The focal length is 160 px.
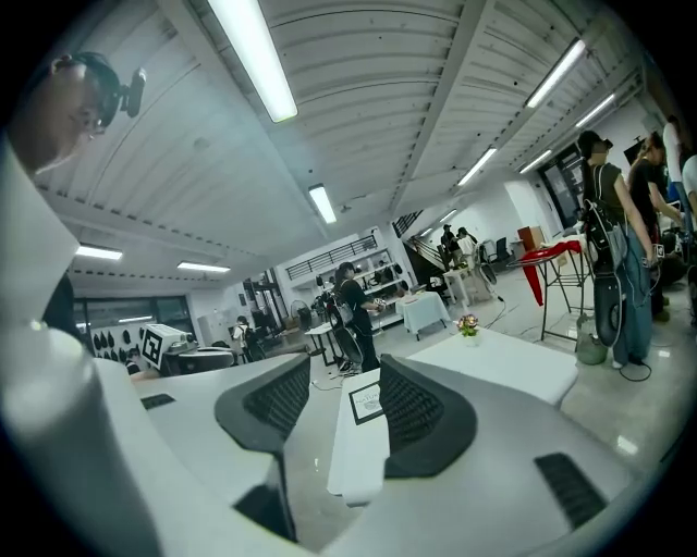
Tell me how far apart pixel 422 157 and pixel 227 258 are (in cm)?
437.9

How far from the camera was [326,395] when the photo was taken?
76.76 inches

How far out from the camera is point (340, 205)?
9.520ft

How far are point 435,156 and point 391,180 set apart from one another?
3.168 ft

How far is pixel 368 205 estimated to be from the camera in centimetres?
370.8

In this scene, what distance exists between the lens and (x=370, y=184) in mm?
2912

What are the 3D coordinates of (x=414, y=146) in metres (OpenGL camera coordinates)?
(1.050, 2.071, -2.112)

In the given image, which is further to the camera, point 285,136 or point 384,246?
point 384,246

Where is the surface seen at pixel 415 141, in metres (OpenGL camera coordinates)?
(1.037, 2.081, -2.021)

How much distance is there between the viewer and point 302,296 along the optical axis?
4.29m

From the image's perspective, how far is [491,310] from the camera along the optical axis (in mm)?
2318

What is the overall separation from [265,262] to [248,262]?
48.2 centimetres

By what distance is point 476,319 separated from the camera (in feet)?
2.05

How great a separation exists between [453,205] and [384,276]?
3077 millimetres

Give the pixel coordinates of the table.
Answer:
(497,366)

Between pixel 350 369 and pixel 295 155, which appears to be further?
pixel 350 369

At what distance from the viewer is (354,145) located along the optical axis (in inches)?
72.19

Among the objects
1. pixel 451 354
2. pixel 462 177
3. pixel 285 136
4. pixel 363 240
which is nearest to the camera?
pixel 451 354
